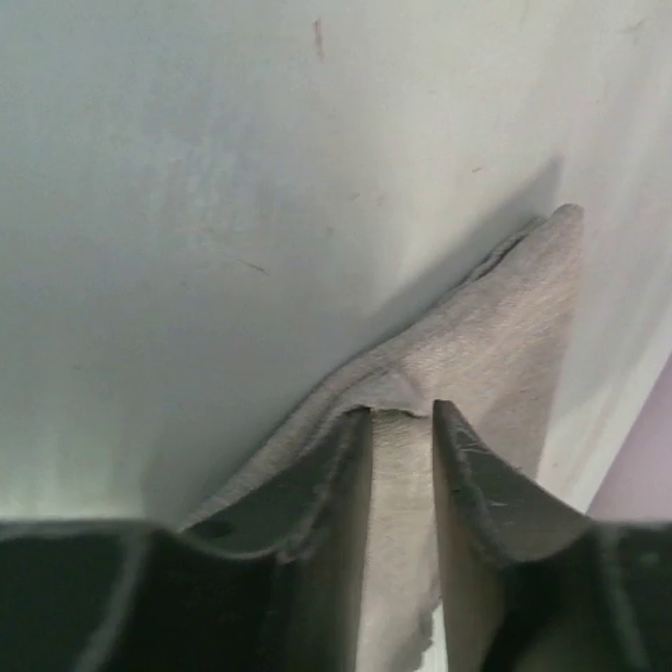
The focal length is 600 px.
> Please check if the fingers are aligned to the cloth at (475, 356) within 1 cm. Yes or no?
no
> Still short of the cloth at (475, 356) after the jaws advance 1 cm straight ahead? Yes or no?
yes
